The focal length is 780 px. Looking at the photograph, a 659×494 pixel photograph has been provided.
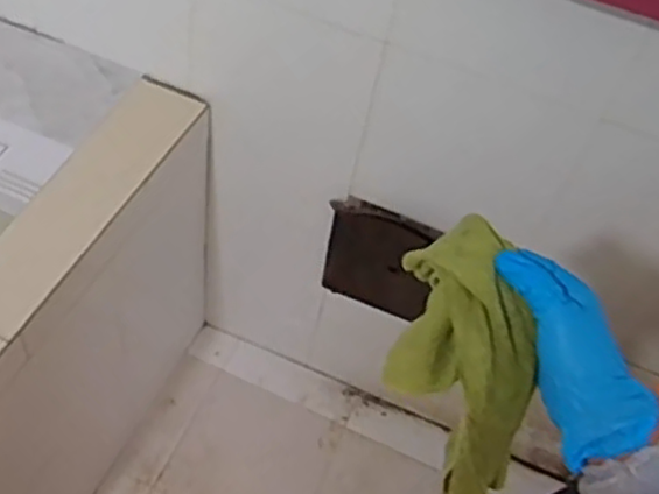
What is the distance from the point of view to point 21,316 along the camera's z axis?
1.039m

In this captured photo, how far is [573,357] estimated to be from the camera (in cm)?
47.8

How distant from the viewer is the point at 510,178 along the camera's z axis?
1277 mm

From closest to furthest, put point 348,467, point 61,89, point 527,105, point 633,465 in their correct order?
point 633,465 → point 527,105 → point 61,89 → point 348,467

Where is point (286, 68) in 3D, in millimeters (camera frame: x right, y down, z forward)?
(-68, -279, 1211)

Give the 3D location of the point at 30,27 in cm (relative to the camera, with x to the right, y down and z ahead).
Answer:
(-53.0, -39.0, 135.4)

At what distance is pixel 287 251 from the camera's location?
5.241 feet

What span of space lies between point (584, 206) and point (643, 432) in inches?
33.37

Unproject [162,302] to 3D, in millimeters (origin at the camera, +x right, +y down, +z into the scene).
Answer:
(-399, 132, 1848)

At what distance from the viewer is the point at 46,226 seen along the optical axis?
113.2 cm

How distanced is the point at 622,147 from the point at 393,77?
349 millimetres

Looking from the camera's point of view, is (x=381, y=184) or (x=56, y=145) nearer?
(x=56, y=145)

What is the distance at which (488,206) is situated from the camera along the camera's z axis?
133.0 cm

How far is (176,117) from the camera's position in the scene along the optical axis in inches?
50.63

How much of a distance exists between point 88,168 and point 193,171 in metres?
0.630

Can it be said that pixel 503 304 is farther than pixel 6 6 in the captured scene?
No

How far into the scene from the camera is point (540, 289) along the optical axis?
48.8cm

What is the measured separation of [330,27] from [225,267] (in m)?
0.726

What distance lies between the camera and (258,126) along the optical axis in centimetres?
134.0

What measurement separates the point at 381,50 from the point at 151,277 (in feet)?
2.988

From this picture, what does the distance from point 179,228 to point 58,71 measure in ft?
1.969

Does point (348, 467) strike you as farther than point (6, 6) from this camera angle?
Yes

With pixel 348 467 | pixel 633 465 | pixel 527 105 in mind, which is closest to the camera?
pixel 633 465
